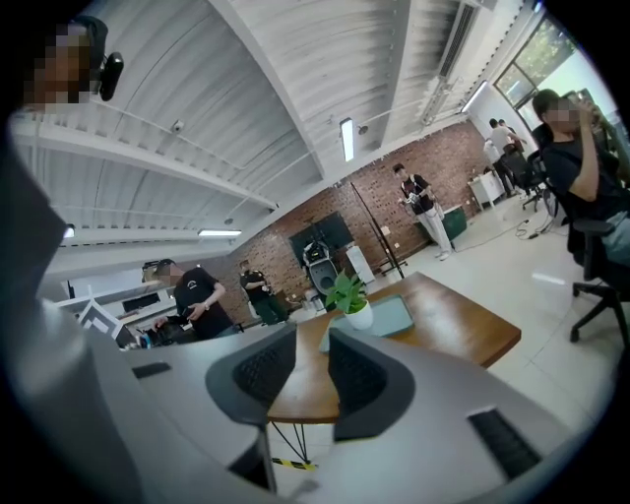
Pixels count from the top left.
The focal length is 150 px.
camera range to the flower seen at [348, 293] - 50 centimeters
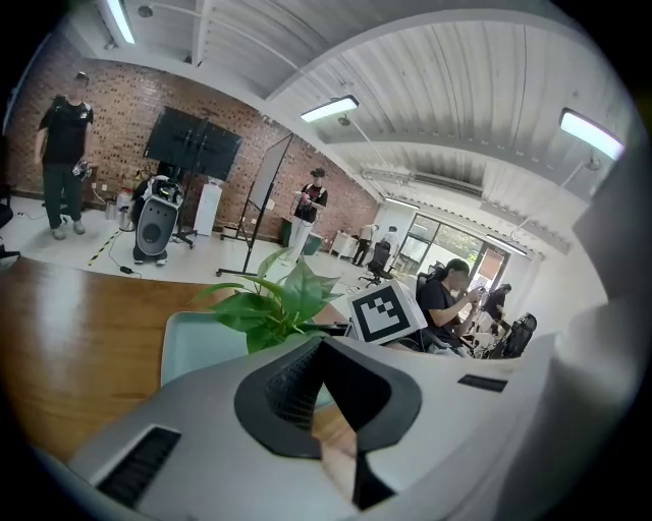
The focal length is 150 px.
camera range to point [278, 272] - 233 centimeters
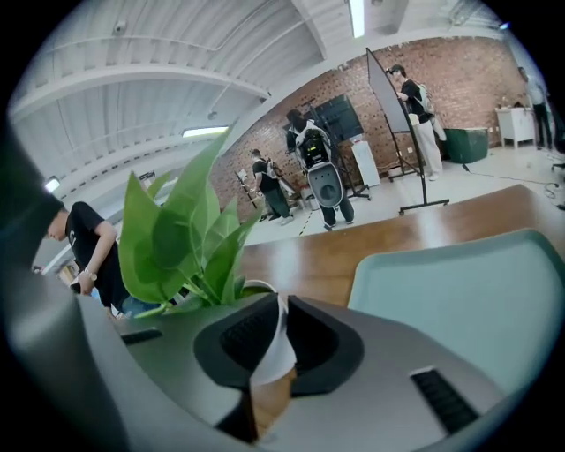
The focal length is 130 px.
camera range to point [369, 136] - 204 centimeters
